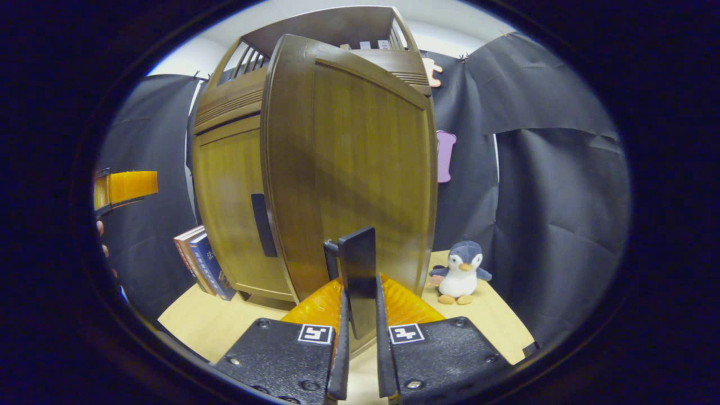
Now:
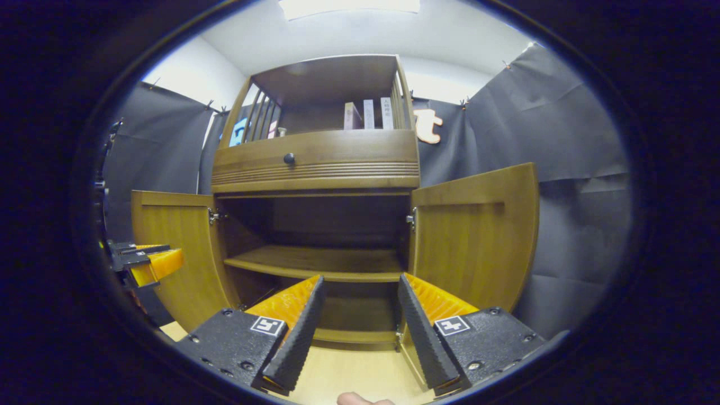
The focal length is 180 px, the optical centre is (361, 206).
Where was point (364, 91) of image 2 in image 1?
[360, 36]
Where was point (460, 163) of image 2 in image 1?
[463, 106]
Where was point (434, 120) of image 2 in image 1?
[434, 67]
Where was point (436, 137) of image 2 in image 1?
[437, 82]
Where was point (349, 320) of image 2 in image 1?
hidden
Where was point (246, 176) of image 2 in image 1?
[234, 104]
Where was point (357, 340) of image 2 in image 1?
hidden
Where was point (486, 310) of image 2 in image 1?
on the gripper
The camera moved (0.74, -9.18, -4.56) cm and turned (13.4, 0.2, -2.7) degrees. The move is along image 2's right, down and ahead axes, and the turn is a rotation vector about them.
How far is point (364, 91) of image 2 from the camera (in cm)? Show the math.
In image 1: (360, 36)
Lens distortion: too large to triangulate
Depth by eye ~ 52.9 cm
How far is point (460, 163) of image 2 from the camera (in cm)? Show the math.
In image 1: (463, 106)
Lens distortion: too large to triangulate
Depth by eye ~ 80.3 cm
